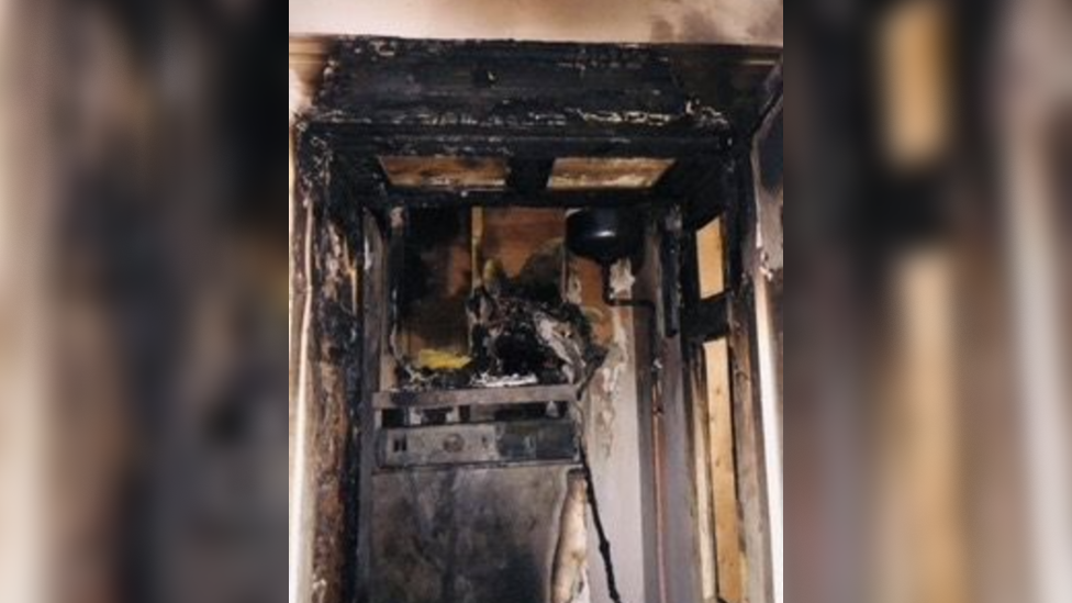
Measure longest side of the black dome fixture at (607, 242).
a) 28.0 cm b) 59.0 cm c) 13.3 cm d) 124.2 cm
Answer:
a) 28.0 cm
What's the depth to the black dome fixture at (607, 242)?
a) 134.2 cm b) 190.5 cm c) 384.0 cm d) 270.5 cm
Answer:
b) 190.5 cm
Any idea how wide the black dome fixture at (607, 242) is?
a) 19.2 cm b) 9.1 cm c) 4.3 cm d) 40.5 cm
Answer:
a) 19.2 cm
